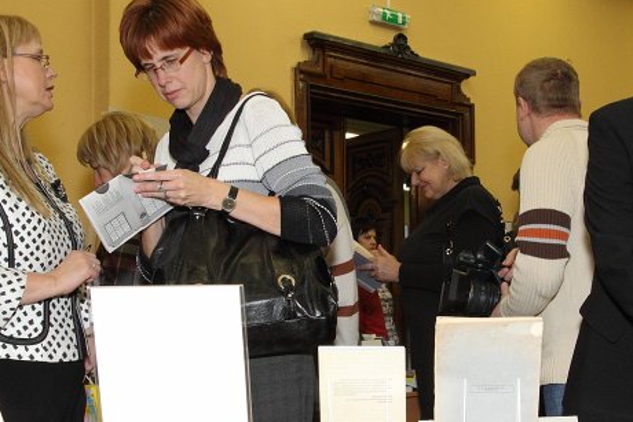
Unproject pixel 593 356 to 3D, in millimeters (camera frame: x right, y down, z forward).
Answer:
(542, 285, 2036)

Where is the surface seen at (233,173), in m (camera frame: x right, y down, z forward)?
(-0.17, -0.07, 2.18)

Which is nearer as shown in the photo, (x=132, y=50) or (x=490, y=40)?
(x=132, y=50)

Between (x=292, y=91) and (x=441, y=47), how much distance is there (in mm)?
1327

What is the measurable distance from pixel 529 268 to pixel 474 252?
61 centimetres

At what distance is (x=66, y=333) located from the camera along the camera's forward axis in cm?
222

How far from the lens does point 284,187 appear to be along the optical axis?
7.05ft

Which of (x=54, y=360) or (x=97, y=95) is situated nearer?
(x=54, y=360)

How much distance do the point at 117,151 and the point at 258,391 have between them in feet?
4.61

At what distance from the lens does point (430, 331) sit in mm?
3380

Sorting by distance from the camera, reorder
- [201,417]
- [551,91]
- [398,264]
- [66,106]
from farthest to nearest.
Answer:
[66,106] → [398,264] → [551,91] → [201,417]

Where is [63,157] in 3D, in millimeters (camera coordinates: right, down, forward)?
(-1124, -237, 4885)

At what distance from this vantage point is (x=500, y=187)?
692 cm

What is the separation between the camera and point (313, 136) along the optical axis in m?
6.23

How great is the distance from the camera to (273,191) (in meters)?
2.18

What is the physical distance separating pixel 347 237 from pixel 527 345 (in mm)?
1534

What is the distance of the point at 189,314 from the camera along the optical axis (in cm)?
126

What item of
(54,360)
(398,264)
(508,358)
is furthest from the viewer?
(398,264)

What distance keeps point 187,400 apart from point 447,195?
244 centimetres

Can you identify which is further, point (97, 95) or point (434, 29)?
point (434, 29)

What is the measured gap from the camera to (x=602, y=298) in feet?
6.72

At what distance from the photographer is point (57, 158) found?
4.88m

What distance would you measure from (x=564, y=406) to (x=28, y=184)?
1.19 meters
